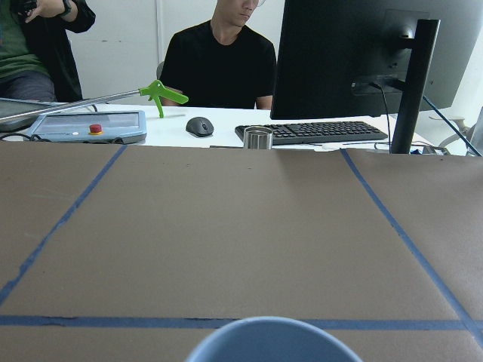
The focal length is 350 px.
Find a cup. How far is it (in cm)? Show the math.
Pixel: (257, 136)
Opposite edges: (243, 137), (272, 137)
Span in the image = 272 - 243 = 29 px
Real span: about 5.6 cm
Distance from the camera = focal length * real span / span in the image = 350 * 5.6 / 29 = 67.6 cm
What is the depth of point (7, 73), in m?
1.398
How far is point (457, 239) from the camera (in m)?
0.410
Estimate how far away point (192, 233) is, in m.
0.397
